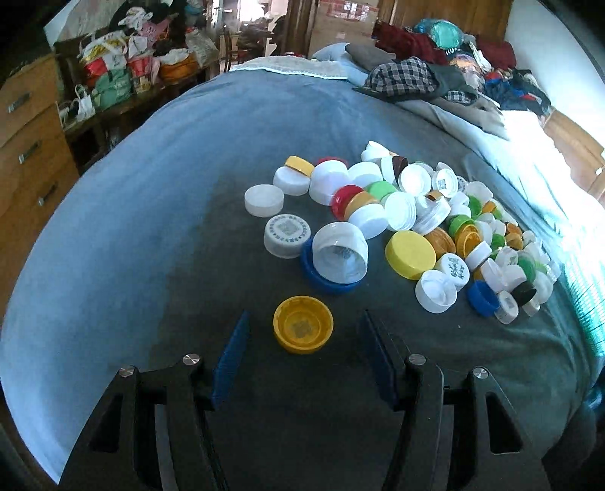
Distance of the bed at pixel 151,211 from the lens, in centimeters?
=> ~15.4 cm
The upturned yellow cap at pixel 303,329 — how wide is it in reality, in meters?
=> ~0.031 m
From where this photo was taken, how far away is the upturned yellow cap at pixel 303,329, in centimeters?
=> ~11.5 cm
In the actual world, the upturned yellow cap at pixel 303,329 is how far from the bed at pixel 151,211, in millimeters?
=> ~147 mm
